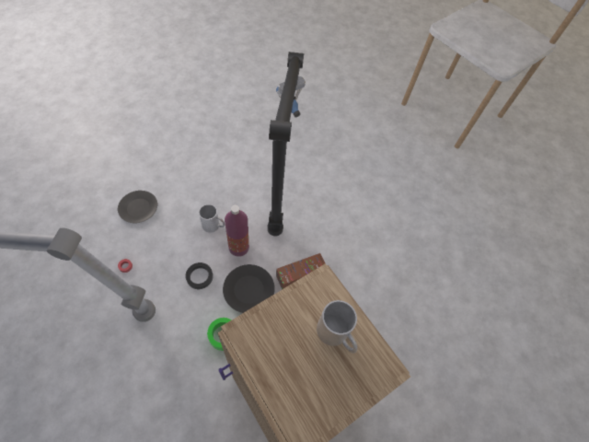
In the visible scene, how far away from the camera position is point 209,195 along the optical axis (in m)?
1.823

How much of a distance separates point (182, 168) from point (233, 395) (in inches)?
40.96

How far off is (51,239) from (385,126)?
1.654m

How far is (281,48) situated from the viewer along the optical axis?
239.4 cm

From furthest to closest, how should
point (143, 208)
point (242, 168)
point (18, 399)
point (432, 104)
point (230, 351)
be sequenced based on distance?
point (432, 104), point (242, 168), point (143, 208), point (18, 399), point (230, 351)

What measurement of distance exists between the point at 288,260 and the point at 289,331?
76.5cm

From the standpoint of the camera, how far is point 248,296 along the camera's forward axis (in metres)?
1.591

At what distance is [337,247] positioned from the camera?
5.701 ft

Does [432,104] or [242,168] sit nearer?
[242,168]

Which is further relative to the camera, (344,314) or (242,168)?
(242,168)

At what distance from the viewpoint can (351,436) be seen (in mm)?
1369

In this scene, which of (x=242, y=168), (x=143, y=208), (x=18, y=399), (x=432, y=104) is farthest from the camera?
(x=432, y=104)

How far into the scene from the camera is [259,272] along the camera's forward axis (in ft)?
5.372

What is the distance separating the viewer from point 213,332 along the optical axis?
1509 millimetres

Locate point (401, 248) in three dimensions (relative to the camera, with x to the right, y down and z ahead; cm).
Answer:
(47.2, 12.0, 176.0)

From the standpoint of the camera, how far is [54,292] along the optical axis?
1542mm

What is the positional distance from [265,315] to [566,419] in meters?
1.265

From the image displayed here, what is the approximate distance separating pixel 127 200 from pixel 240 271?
0.619 metres

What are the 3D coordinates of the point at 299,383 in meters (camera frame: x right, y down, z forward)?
(0.011, 0.357, 0.874)

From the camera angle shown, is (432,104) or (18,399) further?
(432,104)

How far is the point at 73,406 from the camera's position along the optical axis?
1348 mm

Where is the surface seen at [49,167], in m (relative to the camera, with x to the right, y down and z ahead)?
(-1.145, -0.251, 1.837)

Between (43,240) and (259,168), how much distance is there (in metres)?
1.044
